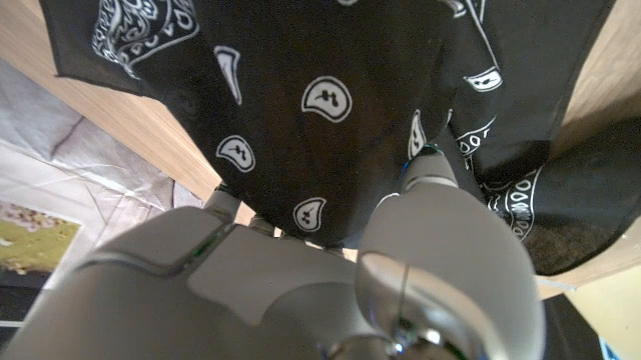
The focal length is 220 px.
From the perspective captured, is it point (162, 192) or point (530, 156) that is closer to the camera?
point (530, 156)

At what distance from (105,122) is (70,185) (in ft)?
0.34

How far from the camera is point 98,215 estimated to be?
0.37 m

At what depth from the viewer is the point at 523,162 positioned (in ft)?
0.60

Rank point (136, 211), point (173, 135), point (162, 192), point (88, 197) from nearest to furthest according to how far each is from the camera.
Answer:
point (173, 135), point (88, 197), point (136, 211), point (162, 192)

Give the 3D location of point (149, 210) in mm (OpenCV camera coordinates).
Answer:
(-344, 42, 438)

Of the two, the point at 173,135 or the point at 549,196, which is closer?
the point at 549,196

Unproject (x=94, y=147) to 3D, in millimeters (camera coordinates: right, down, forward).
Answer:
(-381, -62, 370)

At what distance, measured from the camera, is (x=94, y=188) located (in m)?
0.37

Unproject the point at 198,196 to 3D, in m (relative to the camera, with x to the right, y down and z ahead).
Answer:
(-0.304, 0.020, 0.538)

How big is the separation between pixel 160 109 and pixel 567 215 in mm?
417

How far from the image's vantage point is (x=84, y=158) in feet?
1.17

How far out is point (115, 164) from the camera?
1.293 ft

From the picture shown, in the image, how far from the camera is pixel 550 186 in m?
0.17

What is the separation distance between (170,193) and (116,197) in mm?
97

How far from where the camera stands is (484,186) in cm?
21.6

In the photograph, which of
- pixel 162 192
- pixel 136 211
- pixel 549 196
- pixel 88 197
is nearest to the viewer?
pixel 549 196

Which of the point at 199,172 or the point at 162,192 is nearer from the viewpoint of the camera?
the point at 199,172

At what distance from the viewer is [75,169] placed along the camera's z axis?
348mm

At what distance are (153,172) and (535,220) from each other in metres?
0.59

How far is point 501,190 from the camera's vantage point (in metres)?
0.21

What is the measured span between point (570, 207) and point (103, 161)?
604 mm

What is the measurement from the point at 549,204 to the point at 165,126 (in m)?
0.43
